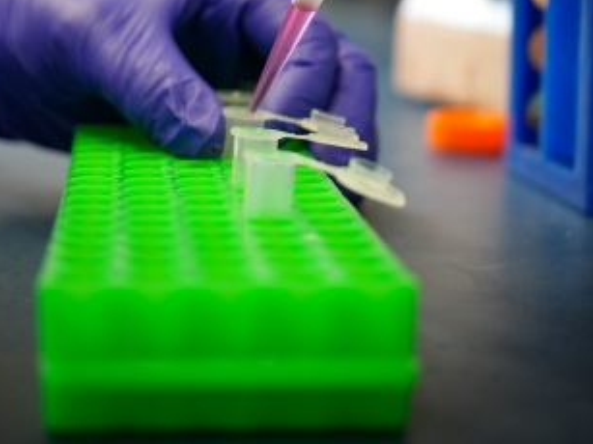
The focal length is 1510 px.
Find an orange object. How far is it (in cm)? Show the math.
Position in the image: (466, 132)
Edges: (427, 128), (503, 134)
Apparent size = sqrt((503 - 427)^2 + (134 - 128)^2) = 76 px
Actual size: about 3.0 cm
Distance = focal length * actual size / apparent size = 1510 * 3.0 / 76 = 59.6 cm
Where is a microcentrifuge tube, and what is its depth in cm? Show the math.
Position in the image: (269, 184)
Edges: (263, 215), (275, 151)
Apparent size = sqrt((275 - 263)^2 + (215 - 151)^2) = 65 px
Actual size: about 1.6 cm
Distance = focal length * actual size / apparent size = 1510 * 1.6 / 65 = 37.2 cm
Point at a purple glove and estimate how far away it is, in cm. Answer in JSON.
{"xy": [138, 49], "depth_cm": 46.9}
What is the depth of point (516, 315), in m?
0.406
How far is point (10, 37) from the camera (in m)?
0.509
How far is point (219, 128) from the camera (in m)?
0.439
